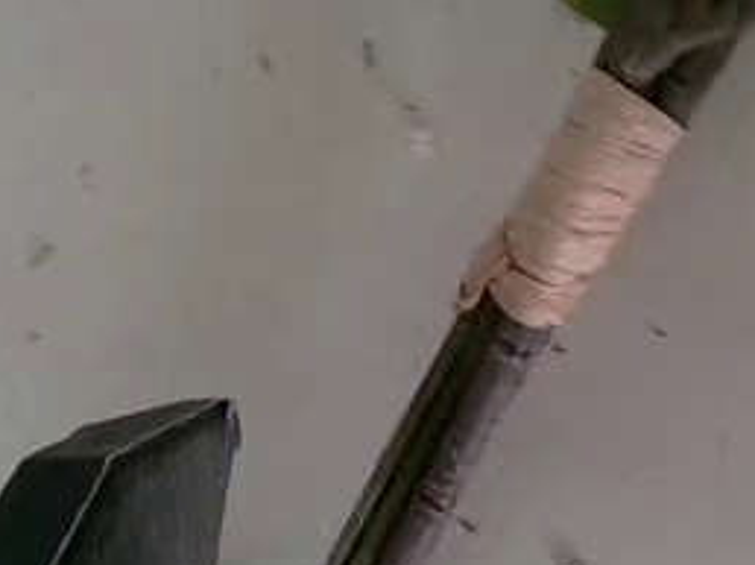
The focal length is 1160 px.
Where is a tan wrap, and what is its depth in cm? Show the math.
Location: (575, 200)
Endpoints: (510, 315), (638, 99)
Size in the image = √((638 − 510)² + (315 − 99)²) = 251 px
Physical size ≈ 2.9 cm
Distance = focal length × physical size / size in the image = 1160 × 2.9 / 251 = 13.4 cm
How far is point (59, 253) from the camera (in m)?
0.157
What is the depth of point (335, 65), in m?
0.152
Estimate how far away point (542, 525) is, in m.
0.149
